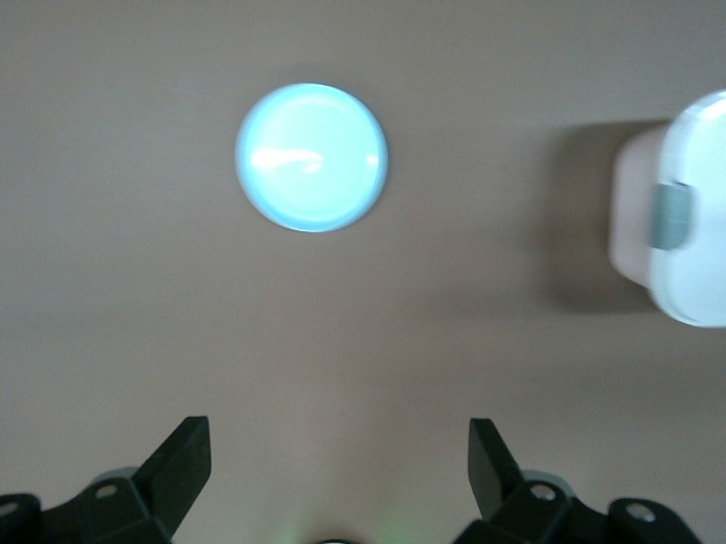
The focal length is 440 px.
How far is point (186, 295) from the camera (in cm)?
62.2
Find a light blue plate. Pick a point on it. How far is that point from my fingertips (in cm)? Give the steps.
Where the fingertips would meet: at (339, 442), depth ≈ 16.4 cm
Light blue plate: at (311, 155), depth ≈ 57.5 cm
Forward = object depth - fingertip depth = 57.5 - 16.4 = 41.1 cm
Right of the fingertips ≈ -6.2 cm
Down from the fingertips ≈ -22.1 cm
Straight-line distance = sqrt(forward^2 + right^2 + down^2) = sqrt(41.1^2 + (-6.2)^2 + (-22.1)^2) = 47.1 cm
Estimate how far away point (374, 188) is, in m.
0.578
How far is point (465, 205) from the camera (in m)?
0.592
